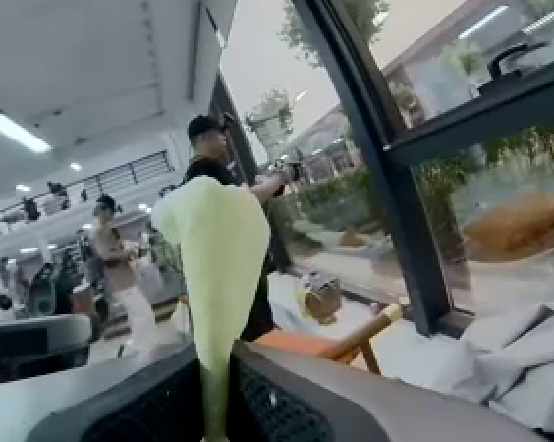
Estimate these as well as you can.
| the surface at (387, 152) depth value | 97.5 centimetres |
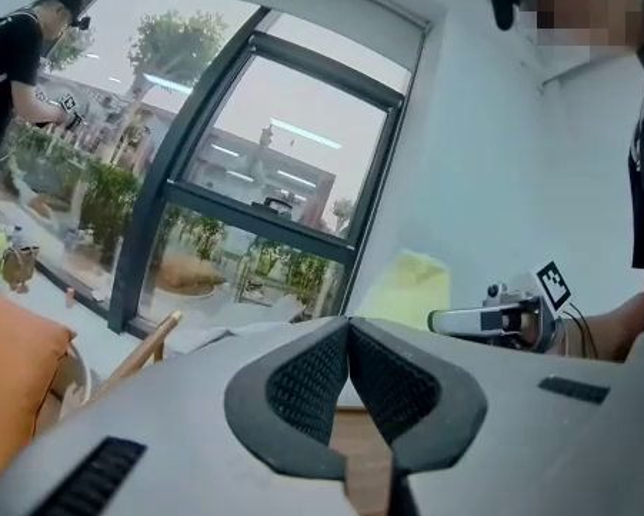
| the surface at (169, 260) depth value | 92.0 centimetres |
